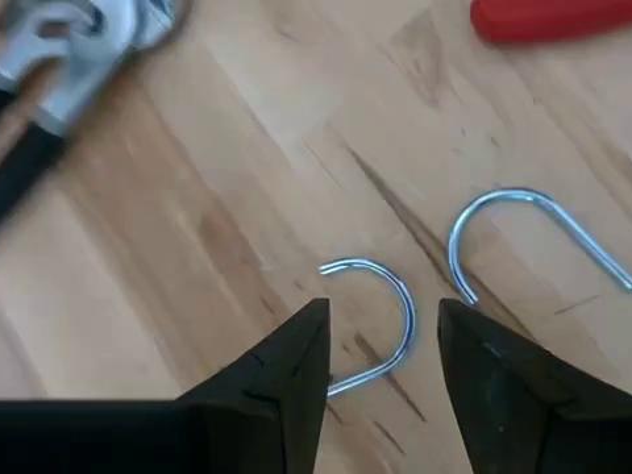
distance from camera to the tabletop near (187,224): 16.3 centimetres
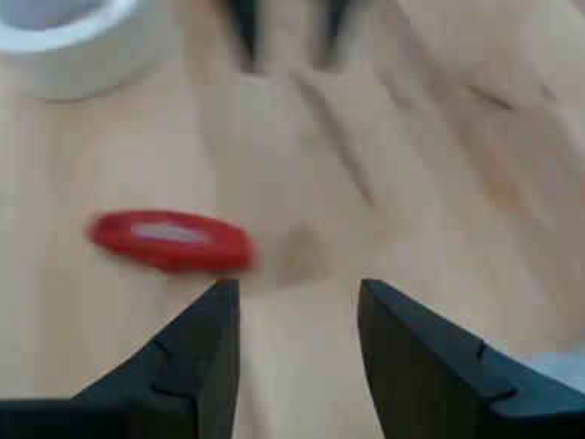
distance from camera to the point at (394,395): 8.7 centimetres
